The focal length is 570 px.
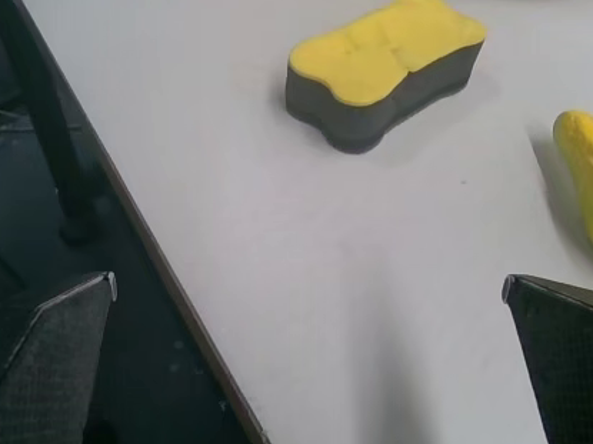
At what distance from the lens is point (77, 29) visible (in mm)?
246

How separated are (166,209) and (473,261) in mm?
99

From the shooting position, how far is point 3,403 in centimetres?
5.9

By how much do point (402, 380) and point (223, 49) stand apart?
15.8cm

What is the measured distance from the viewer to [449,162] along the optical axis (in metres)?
0.20

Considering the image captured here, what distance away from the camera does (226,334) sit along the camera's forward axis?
0.16 m

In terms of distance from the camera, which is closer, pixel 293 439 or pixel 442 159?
pixel 293 439

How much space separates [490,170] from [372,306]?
0.243 feet

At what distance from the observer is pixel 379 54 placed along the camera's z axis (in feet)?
0.64

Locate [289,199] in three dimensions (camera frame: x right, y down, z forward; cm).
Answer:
(-0.3, -0.7, 19.0)

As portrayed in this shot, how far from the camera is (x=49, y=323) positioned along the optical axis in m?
0.07

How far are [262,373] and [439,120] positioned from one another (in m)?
0.12

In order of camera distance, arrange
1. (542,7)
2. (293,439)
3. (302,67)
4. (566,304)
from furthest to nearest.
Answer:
(542,7) → (302,67) → (293,439) → (566,304)

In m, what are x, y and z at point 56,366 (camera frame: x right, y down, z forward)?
(-0.033, 0.020, 0.074)

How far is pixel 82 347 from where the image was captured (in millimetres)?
84

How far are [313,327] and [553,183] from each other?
10.3 cm

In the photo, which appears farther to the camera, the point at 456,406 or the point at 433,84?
the point at 433,84

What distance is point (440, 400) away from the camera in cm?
14.6

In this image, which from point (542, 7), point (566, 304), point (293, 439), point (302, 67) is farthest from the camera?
point (542, 7)

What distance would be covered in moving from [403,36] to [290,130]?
5.1 centimetres

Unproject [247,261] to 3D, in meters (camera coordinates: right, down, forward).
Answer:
(-0.015, 0.012, 0.172)

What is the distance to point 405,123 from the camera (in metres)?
0.22
